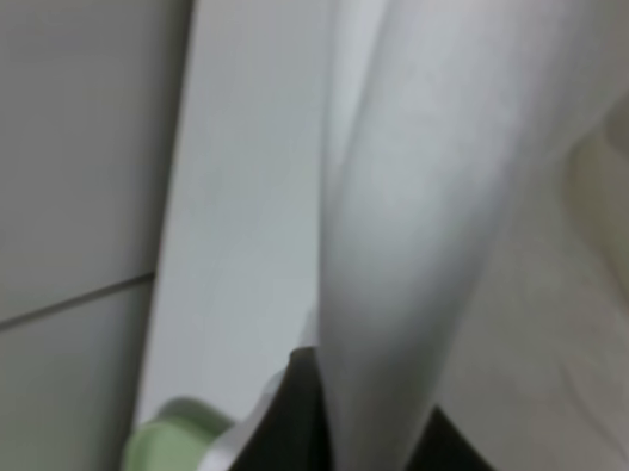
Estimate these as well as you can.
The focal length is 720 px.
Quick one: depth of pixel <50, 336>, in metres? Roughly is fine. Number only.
0.37
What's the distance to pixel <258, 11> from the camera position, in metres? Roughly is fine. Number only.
0.33
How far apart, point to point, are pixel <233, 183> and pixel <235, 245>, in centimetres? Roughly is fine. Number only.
3
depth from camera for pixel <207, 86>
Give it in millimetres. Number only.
357
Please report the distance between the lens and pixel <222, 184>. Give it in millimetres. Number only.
364
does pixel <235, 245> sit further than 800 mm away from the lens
No
